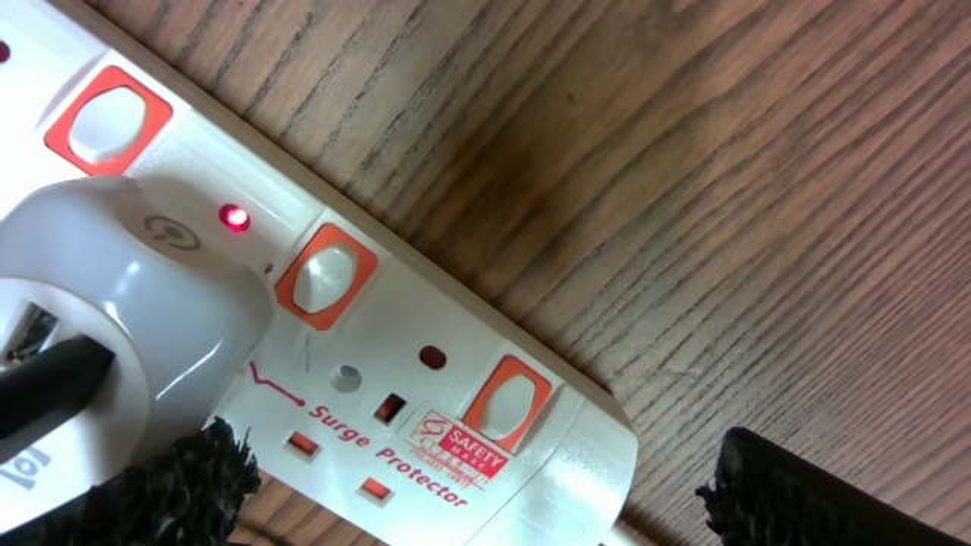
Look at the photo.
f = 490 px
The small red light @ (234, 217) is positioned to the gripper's left.
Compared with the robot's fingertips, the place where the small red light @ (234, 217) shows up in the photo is higher.
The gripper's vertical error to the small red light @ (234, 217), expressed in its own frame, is 0.04 m up.
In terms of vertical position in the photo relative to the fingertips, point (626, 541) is further down.
